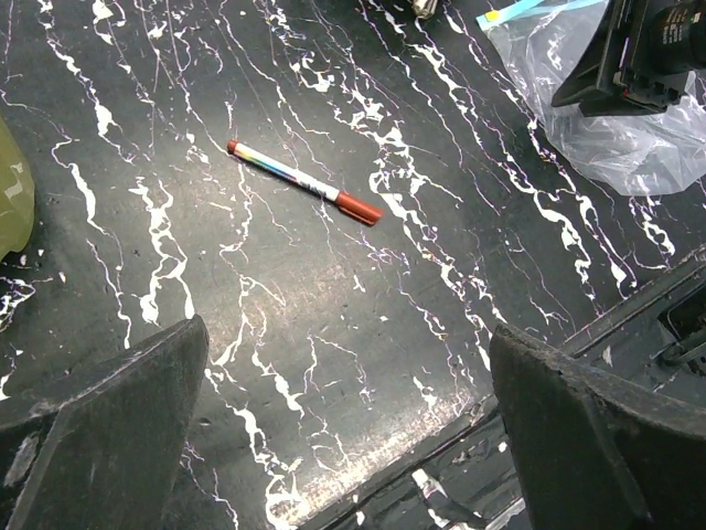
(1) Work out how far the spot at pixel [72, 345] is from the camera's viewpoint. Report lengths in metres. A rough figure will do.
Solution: approximately 0.32 m
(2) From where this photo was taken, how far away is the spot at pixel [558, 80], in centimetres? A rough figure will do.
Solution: approximately 53 cm
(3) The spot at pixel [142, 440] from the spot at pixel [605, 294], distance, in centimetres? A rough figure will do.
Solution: approximately 45 cm
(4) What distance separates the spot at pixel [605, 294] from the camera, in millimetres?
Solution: approximately 454 mm
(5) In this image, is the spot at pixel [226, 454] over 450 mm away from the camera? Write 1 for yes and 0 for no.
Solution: 0
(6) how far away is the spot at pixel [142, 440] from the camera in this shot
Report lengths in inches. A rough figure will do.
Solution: approximately 4 in
